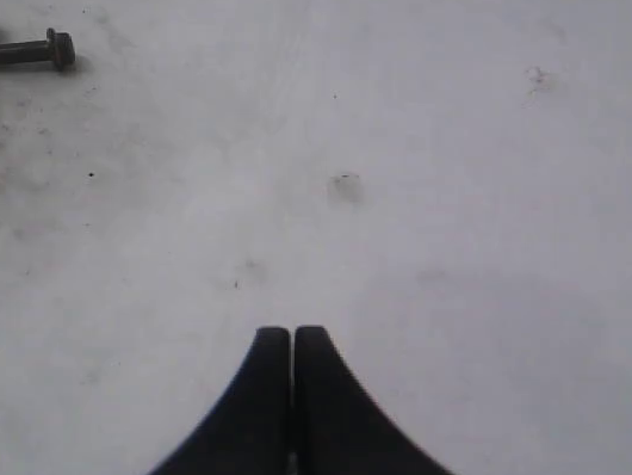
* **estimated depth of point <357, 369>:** 9 inches
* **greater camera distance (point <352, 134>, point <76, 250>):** Point <352, 134>
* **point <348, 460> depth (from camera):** 3 inches
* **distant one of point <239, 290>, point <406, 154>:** Point <406, 154>
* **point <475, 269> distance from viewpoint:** 10 inches
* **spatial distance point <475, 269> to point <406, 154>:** 3 inches
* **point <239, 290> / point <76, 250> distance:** 3 inches
